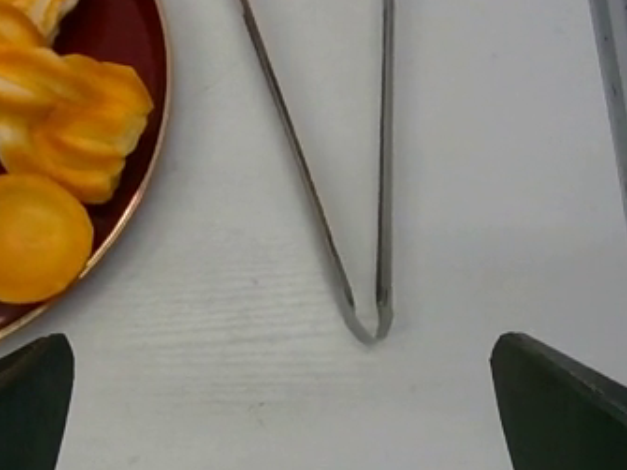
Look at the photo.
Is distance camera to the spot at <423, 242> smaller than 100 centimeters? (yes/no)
yes

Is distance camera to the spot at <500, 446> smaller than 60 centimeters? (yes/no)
yes

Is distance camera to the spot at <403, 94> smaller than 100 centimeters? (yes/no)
yes

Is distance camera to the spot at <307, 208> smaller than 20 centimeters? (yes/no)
no

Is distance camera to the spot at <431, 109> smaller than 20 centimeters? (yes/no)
no

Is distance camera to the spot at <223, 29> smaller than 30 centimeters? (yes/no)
no

